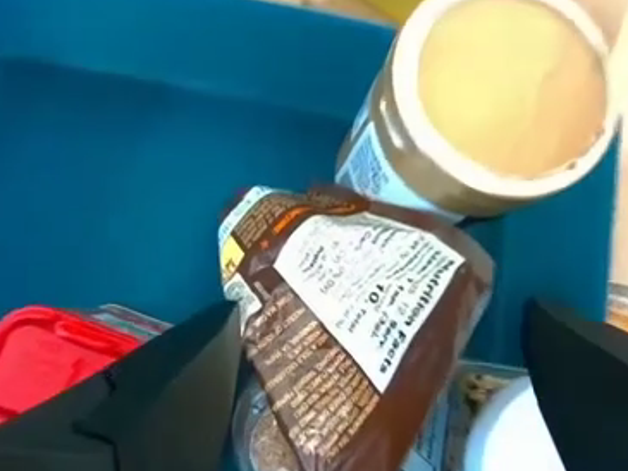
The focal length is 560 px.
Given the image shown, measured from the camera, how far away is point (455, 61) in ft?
0.438

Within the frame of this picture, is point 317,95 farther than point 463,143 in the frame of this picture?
Yes

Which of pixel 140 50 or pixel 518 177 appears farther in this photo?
pixel 140 50

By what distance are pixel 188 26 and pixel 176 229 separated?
8.1 cm

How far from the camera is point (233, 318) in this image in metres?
0.100

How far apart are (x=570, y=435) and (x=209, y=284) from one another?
0.166 metres

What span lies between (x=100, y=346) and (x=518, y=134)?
11.6 cm

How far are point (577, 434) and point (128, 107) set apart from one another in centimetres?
21.1

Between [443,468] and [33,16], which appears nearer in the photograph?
[443,468]

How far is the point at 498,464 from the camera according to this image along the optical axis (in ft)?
0.404

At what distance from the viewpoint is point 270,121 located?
24.2cm

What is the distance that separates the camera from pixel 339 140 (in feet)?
0.797

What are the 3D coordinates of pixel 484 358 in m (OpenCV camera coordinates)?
(0.072, 0.052, 0.235)

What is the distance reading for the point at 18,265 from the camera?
0.734 ft

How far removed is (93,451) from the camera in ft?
0.184

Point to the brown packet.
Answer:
[362,337]

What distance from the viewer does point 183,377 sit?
0.252 feet

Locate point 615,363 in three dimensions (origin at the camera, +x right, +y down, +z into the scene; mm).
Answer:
(42, 18, 75)
